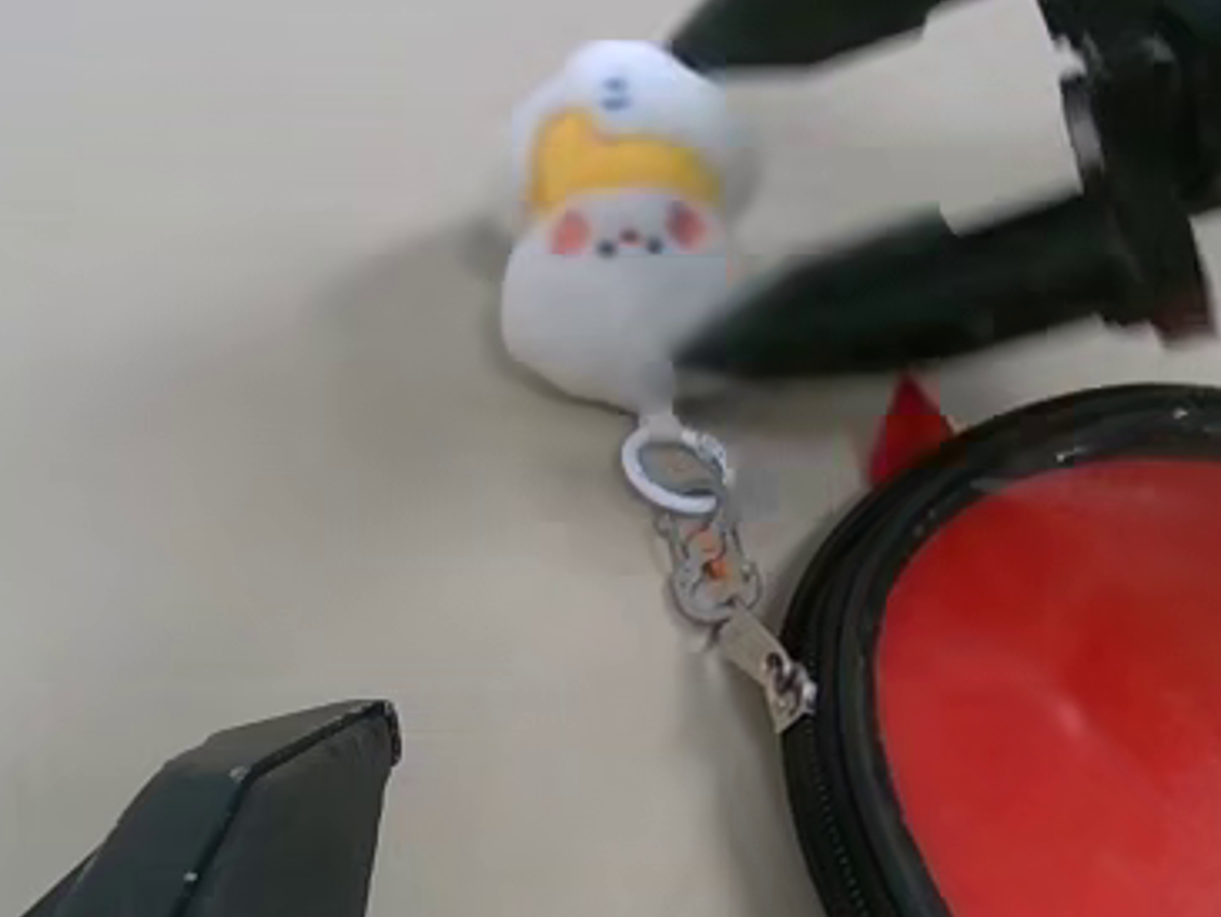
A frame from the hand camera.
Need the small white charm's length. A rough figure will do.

Approx. 0.07 meters

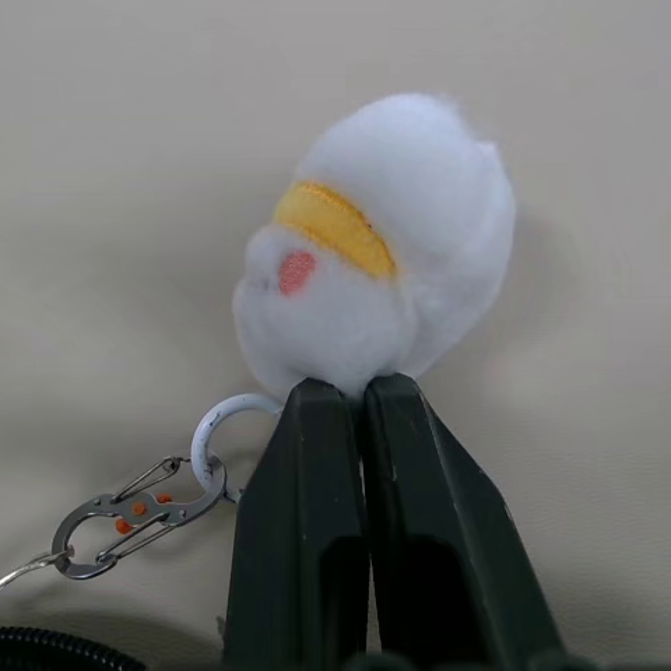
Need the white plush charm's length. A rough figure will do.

Approx. 0.06 meters

